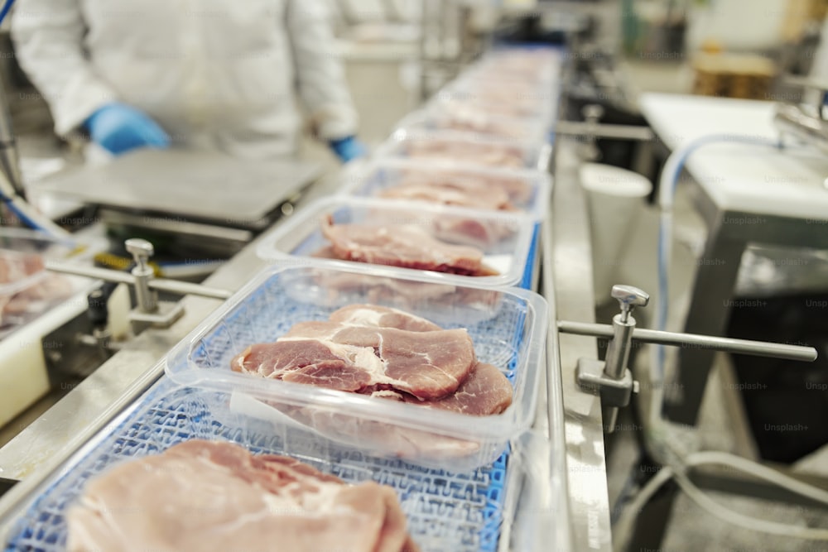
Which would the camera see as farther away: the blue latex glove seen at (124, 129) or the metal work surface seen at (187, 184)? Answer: The blue latex glove.
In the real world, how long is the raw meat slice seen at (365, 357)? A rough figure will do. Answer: 15 cm.
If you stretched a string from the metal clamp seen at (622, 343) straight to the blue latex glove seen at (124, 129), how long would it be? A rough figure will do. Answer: 73 cm.
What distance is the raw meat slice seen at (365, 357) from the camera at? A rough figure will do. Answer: 45 cm.
